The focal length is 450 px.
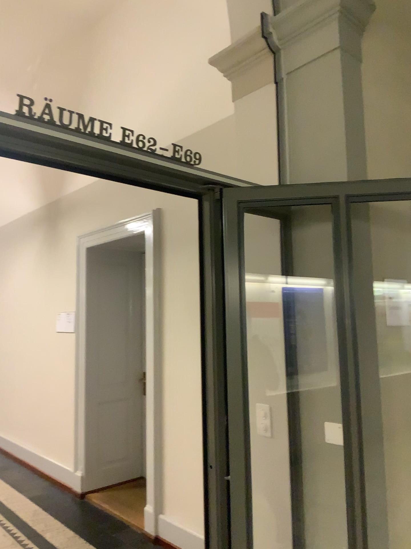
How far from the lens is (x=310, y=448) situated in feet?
6.27

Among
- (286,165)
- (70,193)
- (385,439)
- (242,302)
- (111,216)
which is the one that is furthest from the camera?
(70,193)

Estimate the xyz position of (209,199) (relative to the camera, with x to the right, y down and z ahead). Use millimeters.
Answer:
(20, -262, 1728)

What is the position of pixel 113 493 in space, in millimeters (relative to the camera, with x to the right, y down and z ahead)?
(-856, 2105, 4270)

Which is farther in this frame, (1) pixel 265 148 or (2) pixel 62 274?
(2) pixel 62 274

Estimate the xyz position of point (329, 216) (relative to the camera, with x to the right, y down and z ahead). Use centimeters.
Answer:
(53, -22, 192)

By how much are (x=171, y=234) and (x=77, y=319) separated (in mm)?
1573

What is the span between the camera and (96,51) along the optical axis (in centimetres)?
460

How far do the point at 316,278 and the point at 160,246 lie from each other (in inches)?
71.8

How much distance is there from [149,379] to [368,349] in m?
1.99

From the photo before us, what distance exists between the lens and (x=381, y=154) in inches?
81.8

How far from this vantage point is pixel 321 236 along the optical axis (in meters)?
2.00

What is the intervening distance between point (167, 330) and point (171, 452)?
2.88 feet

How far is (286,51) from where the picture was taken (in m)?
2.10

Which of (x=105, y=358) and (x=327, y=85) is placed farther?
(x=105, y=358)

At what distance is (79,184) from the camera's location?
477 cm

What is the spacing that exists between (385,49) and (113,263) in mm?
3202

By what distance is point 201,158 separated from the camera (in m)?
3.22

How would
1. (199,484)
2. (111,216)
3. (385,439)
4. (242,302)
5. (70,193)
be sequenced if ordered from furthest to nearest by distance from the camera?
1. (70,193)
2. (111,216)
3. (199,484)
4. (385,439)
5. (242,302)

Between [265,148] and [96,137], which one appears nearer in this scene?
[96,137]

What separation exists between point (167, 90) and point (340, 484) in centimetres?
311

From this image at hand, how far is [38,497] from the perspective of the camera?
4.19 meters

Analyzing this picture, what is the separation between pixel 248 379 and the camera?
1981mm
